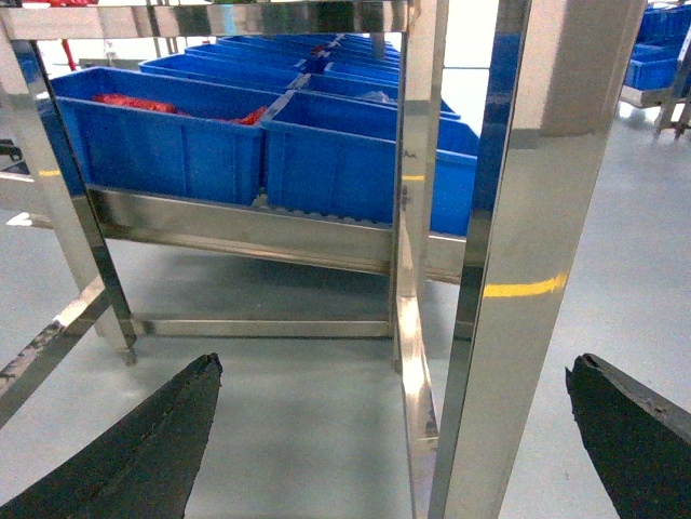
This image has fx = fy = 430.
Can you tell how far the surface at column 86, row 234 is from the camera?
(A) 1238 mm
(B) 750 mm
B
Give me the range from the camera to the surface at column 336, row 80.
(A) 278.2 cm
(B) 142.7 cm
B
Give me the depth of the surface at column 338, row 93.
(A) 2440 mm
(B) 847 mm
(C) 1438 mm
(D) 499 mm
C
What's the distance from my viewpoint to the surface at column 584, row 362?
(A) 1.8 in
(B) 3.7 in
B
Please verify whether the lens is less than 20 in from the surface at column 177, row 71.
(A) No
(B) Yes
A
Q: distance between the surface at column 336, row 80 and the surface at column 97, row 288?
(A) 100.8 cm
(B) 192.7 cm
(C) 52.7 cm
A
